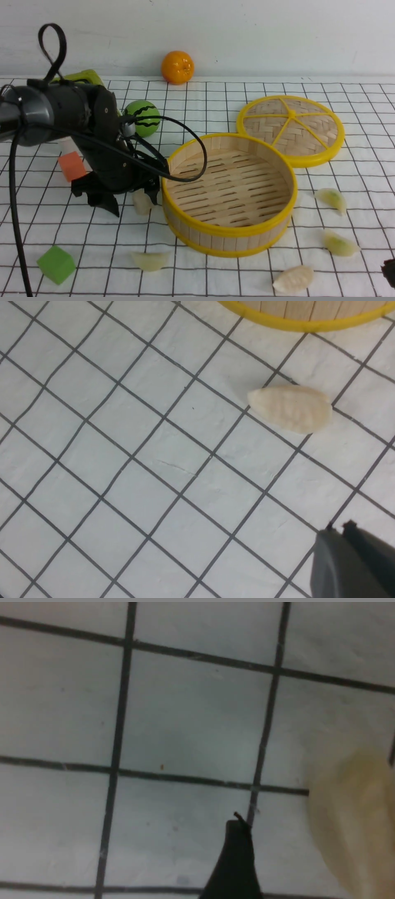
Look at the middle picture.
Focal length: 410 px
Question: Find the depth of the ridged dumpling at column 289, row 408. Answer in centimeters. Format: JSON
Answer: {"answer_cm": 29.2}

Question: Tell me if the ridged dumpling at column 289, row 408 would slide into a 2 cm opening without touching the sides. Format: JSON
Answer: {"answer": false}

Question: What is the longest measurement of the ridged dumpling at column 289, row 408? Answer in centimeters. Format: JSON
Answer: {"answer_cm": 5.9}

